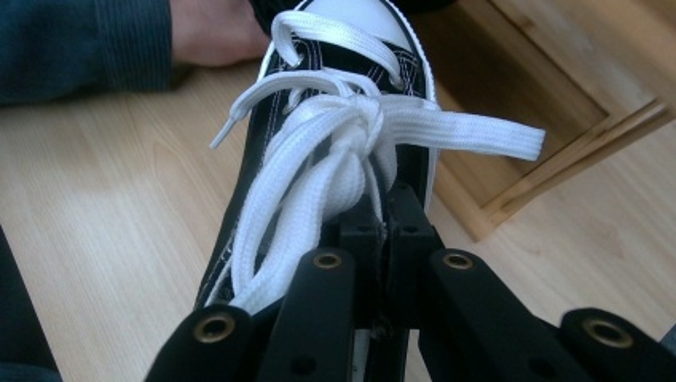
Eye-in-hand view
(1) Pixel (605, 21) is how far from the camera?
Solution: 13.4 cm
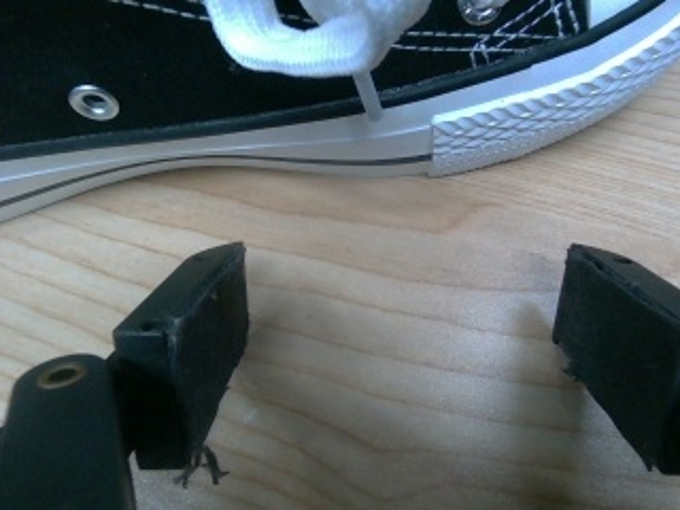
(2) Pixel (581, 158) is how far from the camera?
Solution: 12.7 cm
